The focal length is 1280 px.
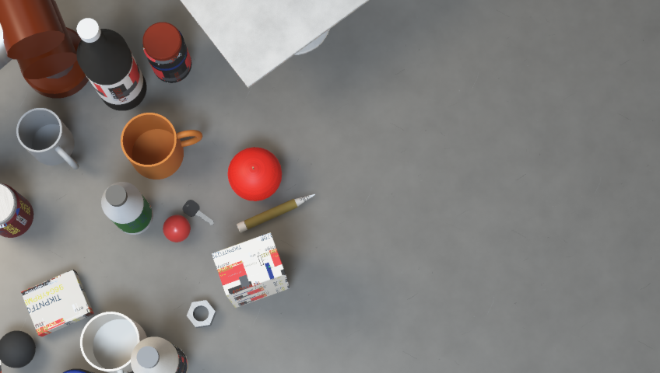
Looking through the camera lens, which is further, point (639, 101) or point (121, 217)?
point (639, 101)

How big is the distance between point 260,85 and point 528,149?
44.0 centimetres

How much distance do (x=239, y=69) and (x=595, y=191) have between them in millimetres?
594

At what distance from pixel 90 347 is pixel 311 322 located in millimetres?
340

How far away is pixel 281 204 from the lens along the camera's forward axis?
2.006 m

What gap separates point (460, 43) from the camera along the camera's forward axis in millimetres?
2070

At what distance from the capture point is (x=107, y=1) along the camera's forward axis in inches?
82.12

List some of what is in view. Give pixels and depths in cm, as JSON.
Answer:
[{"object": "bottle", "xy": [158, 357], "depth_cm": 176.6}, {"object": "box", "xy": [57, 303], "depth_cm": 196.0}]

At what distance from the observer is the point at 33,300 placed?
1.961 meters

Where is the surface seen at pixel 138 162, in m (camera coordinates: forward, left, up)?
(2.029, 0.303, 0.039)

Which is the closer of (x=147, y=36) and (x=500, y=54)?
(x=147, y=36)

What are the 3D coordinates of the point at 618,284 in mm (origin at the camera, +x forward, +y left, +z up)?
(1992, -448, -152)

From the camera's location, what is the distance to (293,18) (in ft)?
6.292

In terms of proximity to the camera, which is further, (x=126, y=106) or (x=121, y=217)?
(x=126, y=106)

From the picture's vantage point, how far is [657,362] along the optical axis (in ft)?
6.456

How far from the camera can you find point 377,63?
6.771 ft

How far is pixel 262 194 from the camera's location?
1965mm

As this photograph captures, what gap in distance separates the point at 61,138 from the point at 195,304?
0.325 meters
